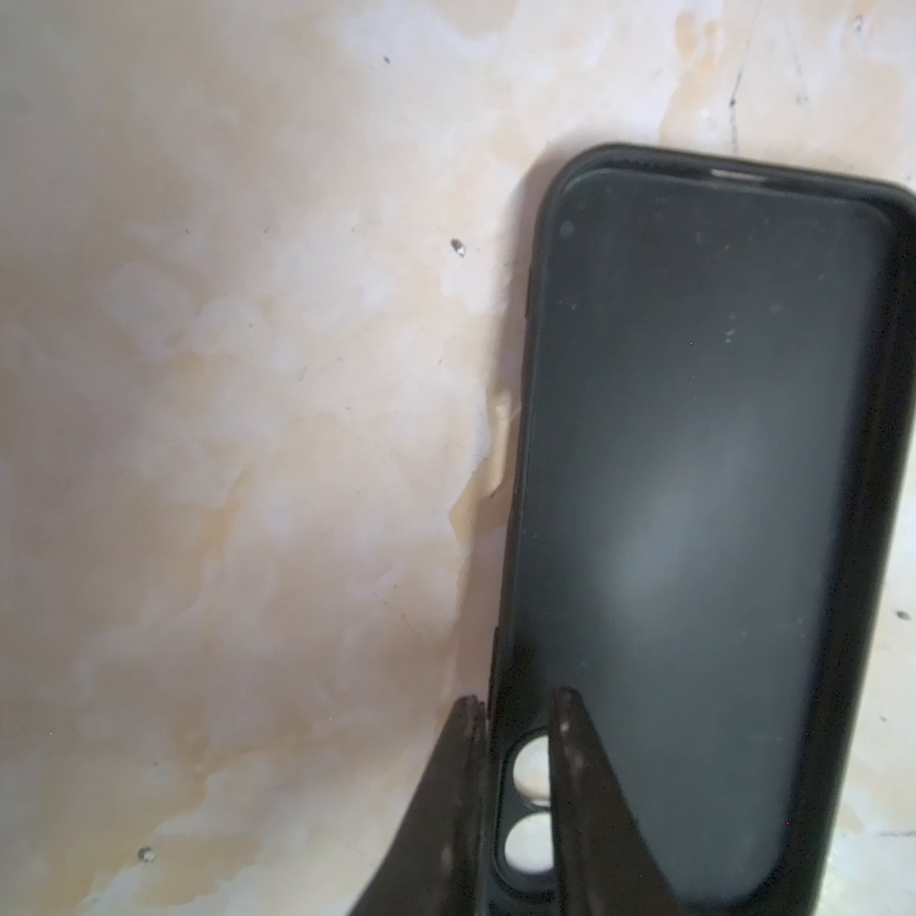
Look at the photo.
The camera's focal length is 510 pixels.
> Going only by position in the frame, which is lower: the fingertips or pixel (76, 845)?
Pixel (76, 845).
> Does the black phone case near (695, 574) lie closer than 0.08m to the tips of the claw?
Yes.
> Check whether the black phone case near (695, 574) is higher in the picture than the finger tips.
Yes.
